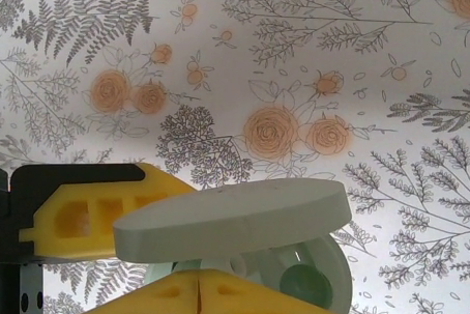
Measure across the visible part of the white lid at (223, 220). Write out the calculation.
Real size: about 5.5 cm
Edge pixels: (115, 240), (347, 199)
Apparent size = sqrt((347 - 115)^2 + (240 - 199)^2) = 236 px
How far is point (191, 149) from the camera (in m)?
0.32
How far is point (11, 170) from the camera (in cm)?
38.0
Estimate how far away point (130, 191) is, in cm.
12.5
